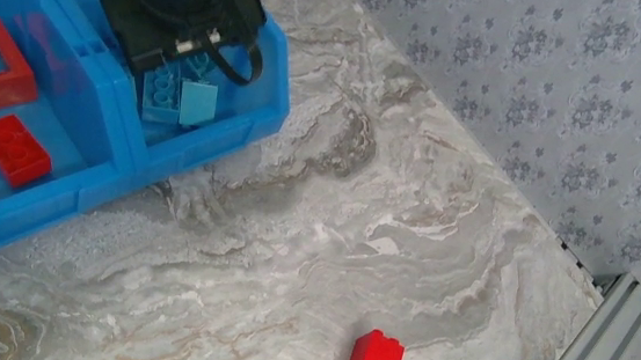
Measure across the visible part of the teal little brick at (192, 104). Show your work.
True span ≈ 3.1 cm
Endpoints: (180, 103), (214, 106)
Span in pixels = √((214 − 180)² + (106 − 103)²) = 34 px
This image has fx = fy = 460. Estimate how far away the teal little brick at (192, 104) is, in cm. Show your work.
Depth = focal length × true span ÷ span in pixels = 460 × 3.1 ÷ 34 = 41.9 cm
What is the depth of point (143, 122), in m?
0.417
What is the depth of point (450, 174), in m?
0.547
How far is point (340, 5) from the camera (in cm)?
62.5
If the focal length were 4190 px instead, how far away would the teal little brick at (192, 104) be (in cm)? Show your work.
Depth = focal length × true span ÷ span in pixels = 4190 × 3.1 ÷ 34 = 382.0 cm
